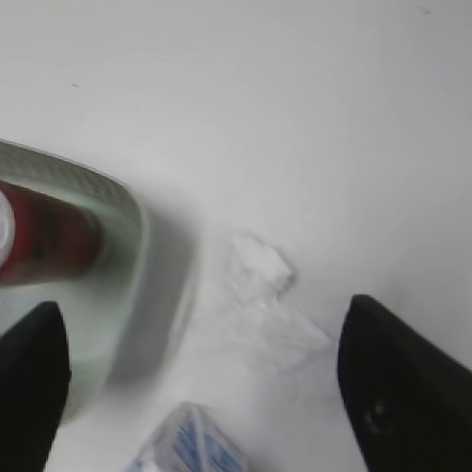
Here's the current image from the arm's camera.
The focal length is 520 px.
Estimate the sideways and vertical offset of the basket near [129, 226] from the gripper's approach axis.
left: 4.9cm; down: 7.5cm
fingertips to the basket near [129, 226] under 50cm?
yes
